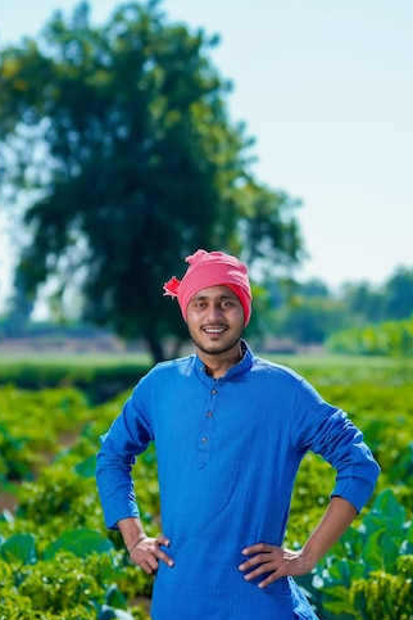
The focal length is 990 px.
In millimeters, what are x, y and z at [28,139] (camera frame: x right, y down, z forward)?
(-6366, -6112, 35773)

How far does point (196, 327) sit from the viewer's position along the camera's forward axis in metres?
2.92

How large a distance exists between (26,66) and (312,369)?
47.2ft

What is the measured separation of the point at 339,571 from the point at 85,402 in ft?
53.9

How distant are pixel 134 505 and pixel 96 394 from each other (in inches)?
1219

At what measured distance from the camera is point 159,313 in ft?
102

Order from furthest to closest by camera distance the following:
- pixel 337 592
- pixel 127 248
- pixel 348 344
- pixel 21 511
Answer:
pixel 348 344
pixel 127 248
pixel 21 511
pixel 337 592

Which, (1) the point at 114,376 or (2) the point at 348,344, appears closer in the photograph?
(1) the point at 114,376

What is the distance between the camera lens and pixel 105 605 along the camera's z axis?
4.86 metres

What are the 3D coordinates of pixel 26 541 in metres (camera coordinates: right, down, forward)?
(-0.90, 1.16, 4.96)

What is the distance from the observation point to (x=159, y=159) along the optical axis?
102 feet

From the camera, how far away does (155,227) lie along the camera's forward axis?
3084 cm

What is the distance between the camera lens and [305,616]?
2.90 m

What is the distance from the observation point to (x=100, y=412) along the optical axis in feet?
53.3

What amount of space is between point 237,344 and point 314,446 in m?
0.38

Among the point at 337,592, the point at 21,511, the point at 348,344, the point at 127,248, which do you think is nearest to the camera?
the point at 337,592

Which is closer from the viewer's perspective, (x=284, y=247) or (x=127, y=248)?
(x=127, y=248)

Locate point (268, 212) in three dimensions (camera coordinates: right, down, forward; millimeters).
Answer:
(2327, -3644, 37140)

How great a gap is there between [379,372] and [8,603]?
29.3m

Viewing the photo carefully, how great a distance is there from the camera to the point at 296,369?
33.8 meters

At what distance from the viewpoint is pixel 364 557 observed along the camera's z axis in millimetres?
4781

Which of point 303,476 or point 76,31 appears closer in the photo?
point 303,476

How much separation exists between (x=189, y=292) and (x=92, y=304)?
29415 millimetres
